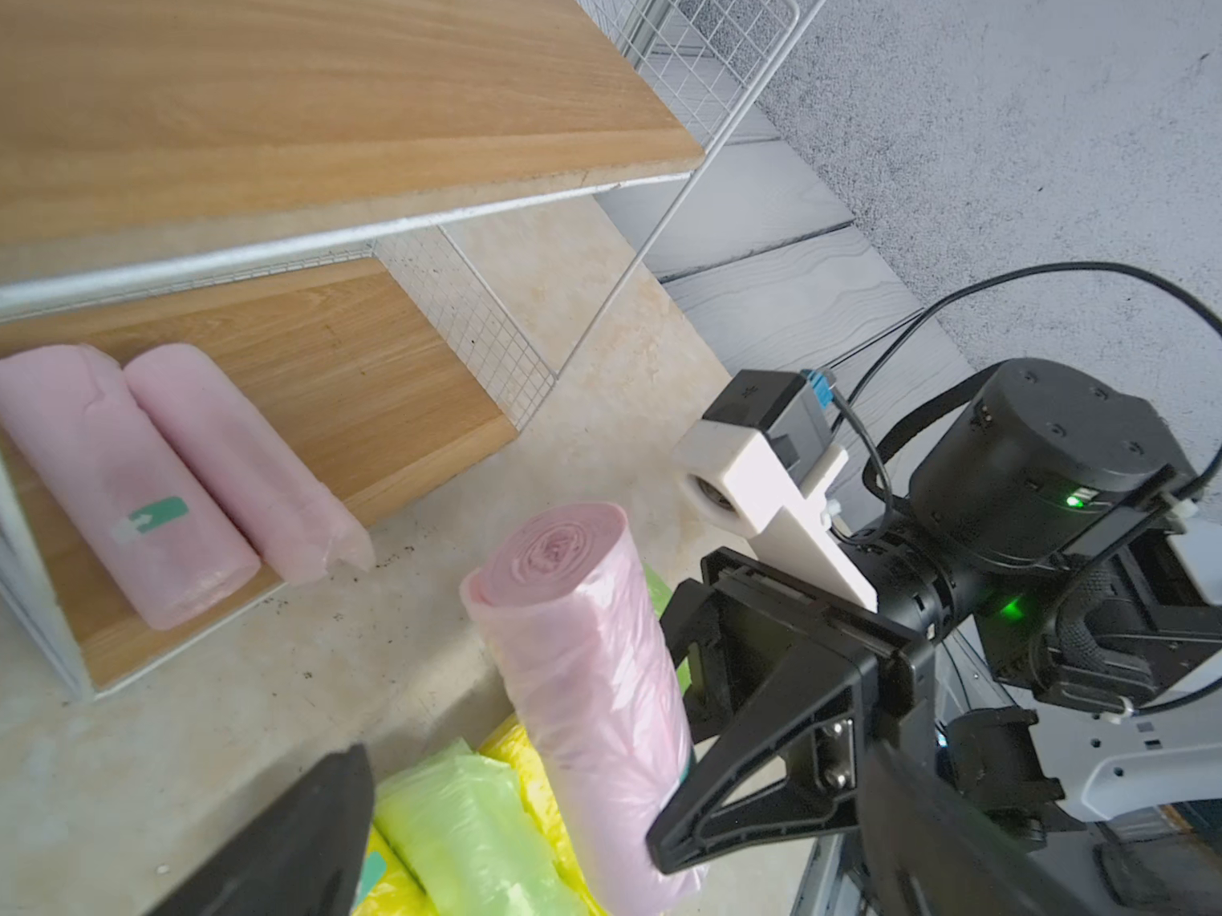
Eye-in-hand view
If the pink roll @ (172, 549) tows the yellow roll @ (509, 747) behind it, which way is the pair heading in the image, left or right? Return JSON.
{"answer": "left"}
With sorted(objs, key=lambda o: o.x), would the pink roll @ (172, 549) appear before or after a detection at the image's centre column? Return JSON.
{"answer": "before"}
